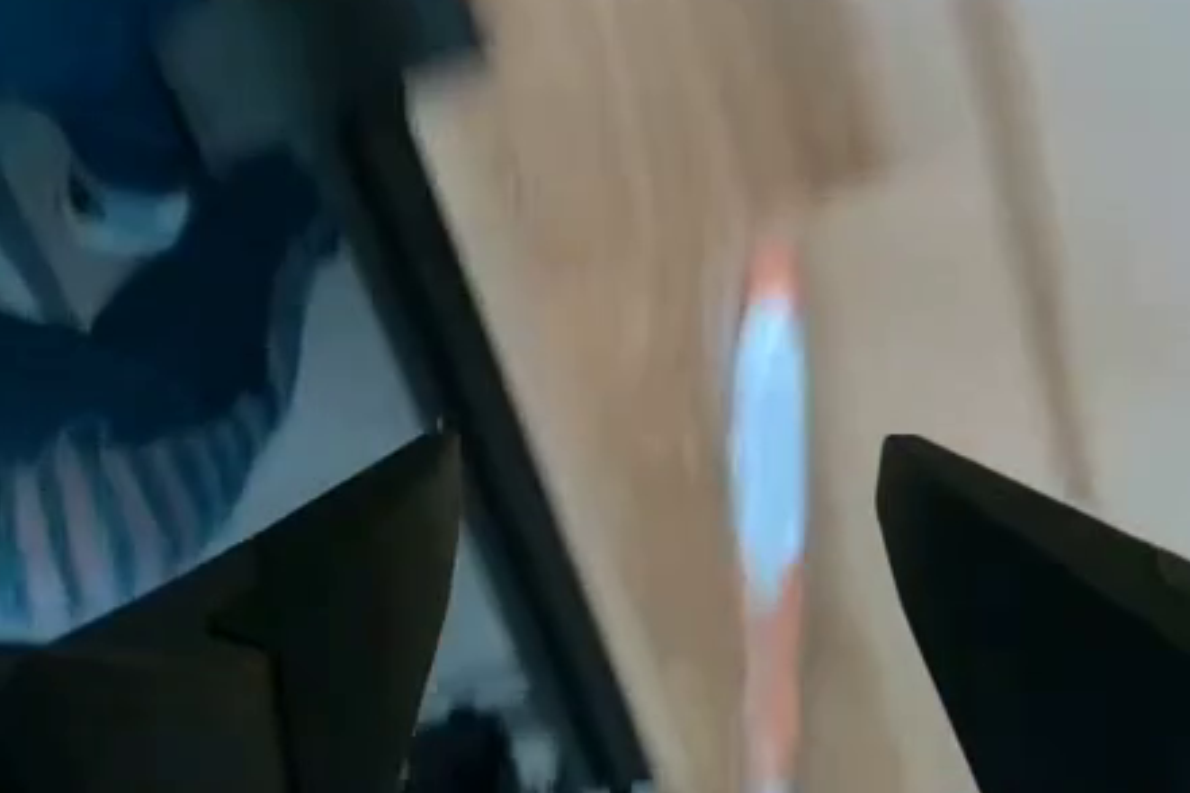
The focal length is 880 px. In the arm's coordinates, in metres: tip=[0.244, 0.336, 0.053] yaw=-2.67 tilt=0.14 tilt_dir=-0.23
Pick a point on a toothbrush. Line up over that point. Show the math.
Toothbrush: pixel (765, 427)
Spot straight below the gripper: (679, 328)
Gap right in the image: about 0.018 m
Gap up in the image: about -0.020 m
Image right, in the arm's axes = (cos(yaw), sin(yaw)) = (cos(-2.67), sin(-2.67)) = (-0.891, -0.454)
Image up, in the arm's axes = (-sin(yaw), cos(yaw)) = (0.454, -0.891)
Move = gap right * image right + gap up * image up = 0.018 * (-0.891, -0.454) + (-0.020) * (0.454, -0.891) = (-0.025, 0.010) m
Target = tip + move = (0.244, 0.336) + (-0.025, 0.010) = (0.219, 0.346) m
Distance to move = sqrt((-0.025)^2 + 0.010^2) = 0.027 m
Already lined up (within 0.02 m)? 0.027 >= 0.02, so no
